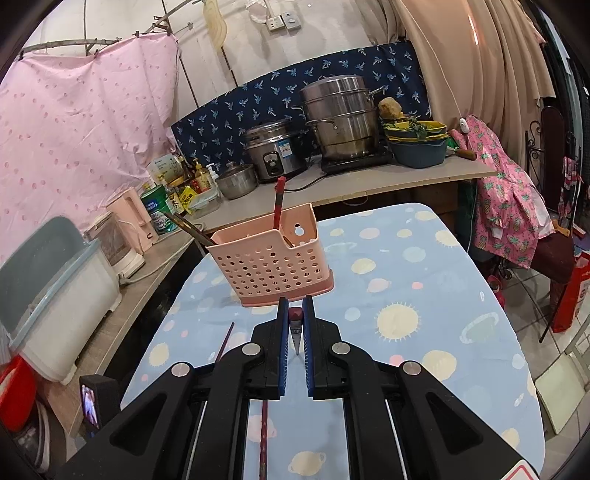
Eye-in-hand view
closer to camera: the surface at [146, 226] or the surface at [106, 280]?
the surface at [106, 280]
Estimate the distance between the camera and the surface at [401, 247].
427 mm
Would the surface at [159, 134] be farther from the viewpoint than the surface at [156, 268]? True or false?
true
Distance of the surface at [106, 280] relative to the surface at [156, 268]?
167 mm
At what distance from the camera does the surface at [269, 291] appear?
406 mm
Guess how far the surface at [401, 270] is from the lens.
377 mm
